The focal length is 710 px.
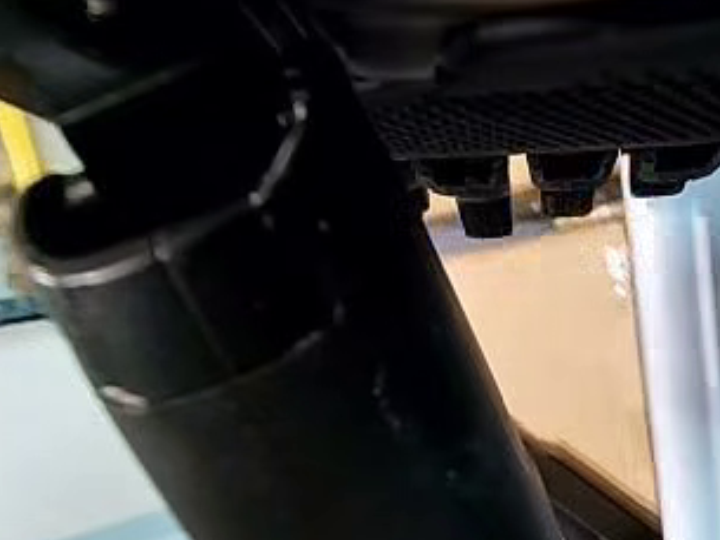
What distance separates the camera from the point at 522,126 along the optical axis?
83mm

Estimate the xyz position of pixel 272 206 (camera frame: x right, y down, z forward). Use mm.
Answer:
(-6, -5, 59)

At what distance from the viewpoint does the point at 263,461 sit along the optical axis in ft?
0.21

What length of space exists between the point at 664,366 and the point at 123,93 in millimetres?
299

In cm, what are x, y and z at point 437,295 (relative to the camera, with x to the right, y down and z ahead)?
(0.7, 0.2, 7.0)

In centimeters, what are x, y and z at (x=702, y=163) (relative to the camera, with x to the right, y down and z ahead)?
(5.0, -1.6, 10.2)

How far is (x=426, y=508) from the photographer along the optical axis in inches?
2.64

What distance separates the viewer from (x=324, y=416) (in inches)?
2.47

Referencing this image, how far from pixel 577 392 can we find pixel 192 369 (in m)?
0.47

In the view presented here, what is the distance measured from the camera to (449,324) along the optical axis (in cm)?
7.0

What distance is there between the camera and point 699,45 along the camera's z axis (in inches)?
2.39

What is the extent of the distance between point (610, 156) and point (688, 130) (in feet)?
0.09

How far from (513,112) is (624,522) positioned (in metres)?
0.44

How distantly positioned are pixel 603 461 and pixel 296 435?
1.502ft

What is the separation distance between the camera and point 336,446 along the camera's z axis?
64mm

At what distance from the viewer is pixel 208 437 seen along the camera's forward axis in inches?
2.49

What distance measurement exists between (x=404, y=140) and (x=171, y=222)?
0.04 metres

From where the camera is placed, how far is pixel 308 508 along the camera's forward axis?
65 mm
